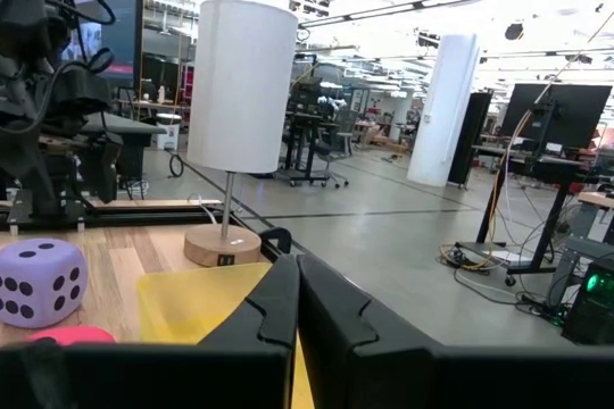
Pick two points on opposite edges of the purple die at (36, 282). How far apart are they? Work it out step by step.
Physical size ~ 10.4 cm
Opposite edges: (36, 239), (36, 327)
Size in the image = 327 - 239 = 88 px
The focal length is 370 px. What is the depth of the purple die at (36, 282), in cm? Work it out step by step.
Depth = focal length * physical size / size in the image = 370 * 10.4 / 88 = 43.7 cm
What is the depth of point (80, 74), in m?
0.40
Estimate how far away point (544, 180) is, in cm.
267.7
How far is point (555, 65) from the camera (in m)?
5.01
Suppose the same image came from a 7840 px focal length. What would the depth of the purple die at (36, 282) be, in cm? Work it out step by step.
Depth = focal length * physical size / size in the image = 7840 * 10.4 / 88 = 926.5 cm
